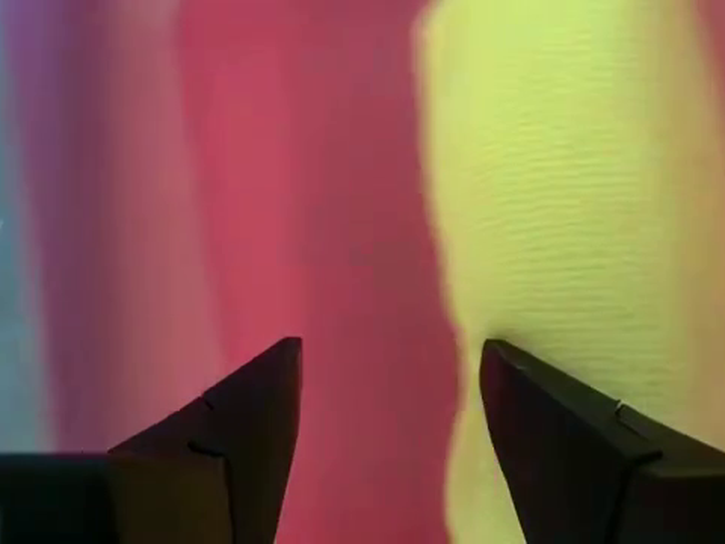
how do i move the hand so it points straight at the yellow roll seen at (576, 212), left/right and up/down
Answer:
Right by 1.3 inches / up by 1.4 inches
